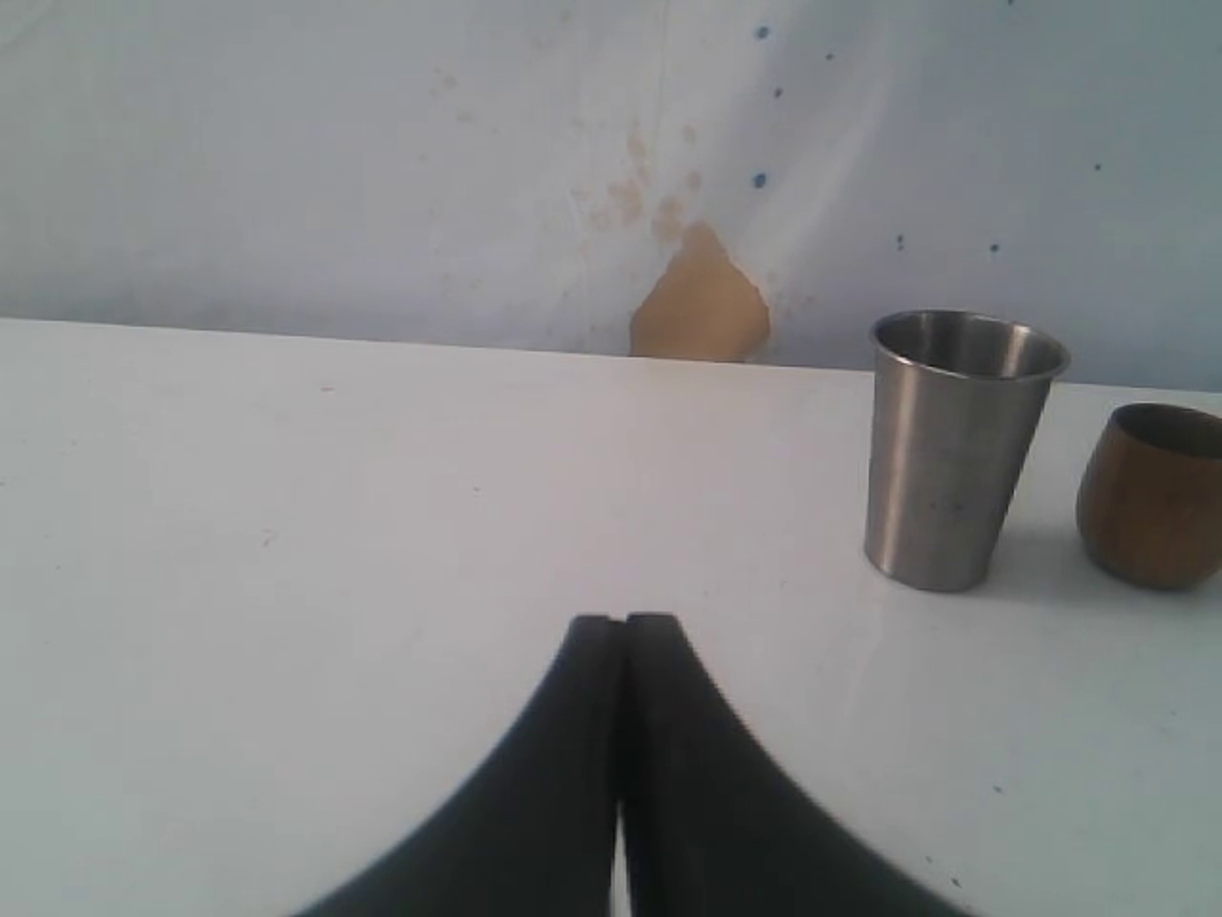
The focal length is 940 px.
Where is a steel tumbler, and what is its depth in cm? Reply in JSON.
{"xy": [959, 449], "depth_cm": 43.7}
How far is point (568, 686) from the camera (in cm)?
9.5
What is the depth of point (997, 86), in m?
0.69
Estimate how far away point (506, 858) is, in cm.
6.6
